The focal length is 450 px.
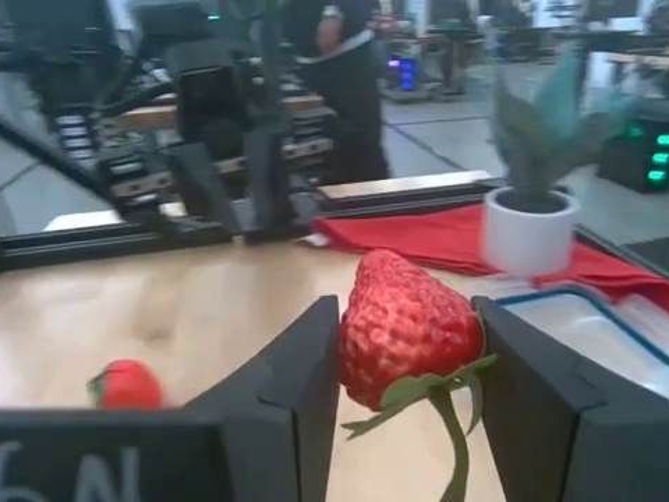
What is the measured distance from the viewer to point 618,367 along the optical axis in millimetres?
351

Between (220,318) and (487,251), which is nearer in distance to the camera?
(220,318)

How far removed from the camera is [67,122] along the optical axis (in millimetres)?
1829

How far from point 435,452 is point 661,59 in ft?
11.789

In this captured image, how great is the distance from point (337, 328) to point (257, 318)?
0.375 metres

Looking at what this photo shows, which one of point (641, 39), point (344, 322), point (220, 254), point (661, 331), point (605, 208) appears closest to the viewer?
point (344, 322)

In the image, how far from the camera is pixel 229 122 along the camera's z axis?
36.7 centimetres

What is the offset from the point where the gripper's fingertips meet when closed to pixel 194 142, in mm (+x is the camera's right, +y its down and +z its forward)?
(-124, -101, 246)

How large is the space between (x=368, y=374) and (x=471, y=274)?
0.440 meters

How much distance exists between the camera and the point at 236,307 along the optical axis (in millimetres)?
480

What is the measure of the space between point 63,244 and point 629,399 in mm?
681

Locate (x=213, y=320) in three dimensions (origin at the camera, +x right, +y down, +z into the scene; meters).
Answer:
(-0.120, 0.069, 0.462)

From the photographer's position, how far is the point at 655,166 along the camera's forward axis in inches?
113.63

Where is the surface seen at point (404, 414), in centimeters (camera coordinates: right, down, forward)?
(5.2, 12.0, 33.1)

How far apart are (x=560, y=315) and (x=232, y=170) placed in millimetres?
327

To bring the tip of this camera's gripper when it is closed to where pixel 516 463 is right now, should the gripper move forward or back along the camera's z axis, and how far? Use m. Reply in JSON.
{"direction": "back", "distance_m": 0.032}

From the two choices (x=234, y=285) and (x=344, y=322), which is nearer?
(x=344, y=322)

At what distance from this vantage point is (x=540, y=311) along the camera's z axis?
0.425 m

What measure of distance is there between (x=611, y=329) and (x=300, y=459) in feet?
1.375

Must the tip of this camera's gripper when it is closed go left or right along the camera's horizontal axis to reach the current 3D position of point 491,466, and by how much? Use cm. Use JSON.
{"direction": "right", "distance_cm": 8.4}

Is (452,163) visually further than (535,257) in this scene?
Yes

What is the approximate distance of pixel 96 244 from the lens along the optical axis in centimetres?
60.6

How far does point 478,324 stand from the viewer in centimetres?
9.3

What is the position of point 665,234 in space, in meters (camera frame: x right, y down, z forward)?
(1.820, -0.088, 2.365)

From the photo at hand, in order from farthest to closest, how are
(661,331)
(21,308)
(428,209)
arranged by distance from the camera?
(428,209)
(21,308)
(661,331)

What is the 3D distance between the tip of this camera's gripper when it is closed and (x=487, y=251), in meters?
0.442

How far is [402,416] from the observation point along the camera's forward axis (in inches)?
12.98
